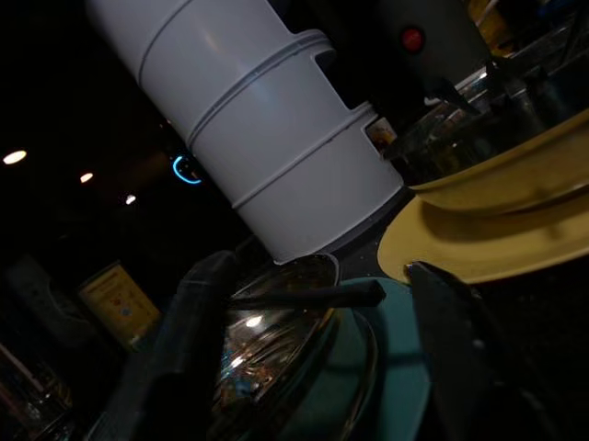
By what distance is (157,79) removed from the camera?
0.465 meters

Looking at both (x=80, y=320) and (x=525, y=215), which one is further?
(x=80, y=320)

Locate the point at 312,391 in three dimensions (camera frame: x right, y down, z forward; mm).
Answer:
(6, 63, 132)

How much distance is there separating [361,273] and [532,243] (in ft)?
0.567

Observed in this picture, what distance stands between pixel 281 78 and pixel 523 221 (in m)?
0.310

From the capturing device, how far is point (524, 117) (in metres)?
0.163

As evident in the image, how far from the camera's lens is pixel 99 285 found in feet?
1.655

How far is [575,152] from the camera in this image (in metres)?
0.164

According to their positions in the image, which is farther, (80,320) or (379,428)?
(80,320)

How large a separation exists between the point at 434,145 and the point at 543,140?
0.047 m

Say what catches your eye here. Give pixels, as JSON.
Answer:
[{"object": "bowl", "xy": [275, 354]}]

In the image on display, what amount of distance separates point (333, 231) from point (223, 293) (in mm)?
354

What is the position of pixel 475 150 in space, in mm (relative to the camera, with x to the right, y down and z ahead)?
(86, -32, 177)

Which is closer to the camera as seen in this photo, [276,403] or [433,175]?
[276,403]

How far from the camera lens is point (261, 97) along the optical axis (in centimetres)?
42.4

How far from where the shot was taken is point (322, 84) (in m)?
0.438

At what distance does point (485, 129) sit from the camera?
17.1 centimetres

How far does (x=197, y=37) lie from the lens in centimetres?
42.4
